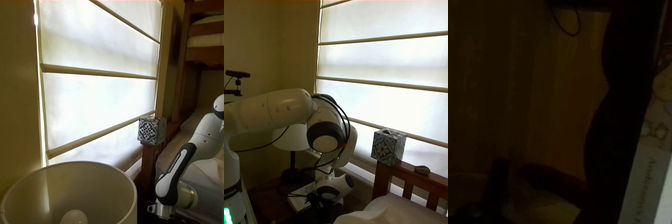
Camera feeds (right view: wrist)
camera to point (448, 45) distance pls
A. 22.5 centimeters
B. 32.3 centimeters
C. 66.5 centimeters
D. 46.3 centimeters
C
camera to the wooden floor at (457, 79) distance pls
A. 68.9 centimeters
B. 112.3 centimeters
A
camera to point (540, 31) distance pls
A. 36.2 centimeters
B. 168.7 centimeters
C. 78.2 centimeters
C
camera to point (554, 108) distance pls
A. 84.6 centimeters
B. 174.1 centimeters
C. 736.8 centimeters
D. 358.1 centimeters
A
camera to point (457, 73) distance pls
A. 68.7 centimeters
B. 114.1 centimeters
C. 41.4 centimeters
A
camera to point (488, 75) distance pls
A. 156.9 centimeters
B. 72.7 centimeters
B
